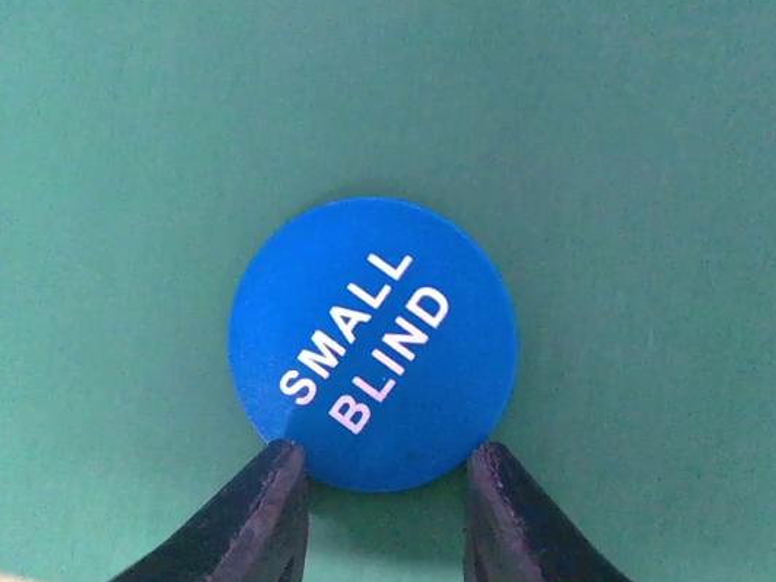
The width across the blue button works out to 45 mm.
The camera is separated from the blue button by 89 mm.
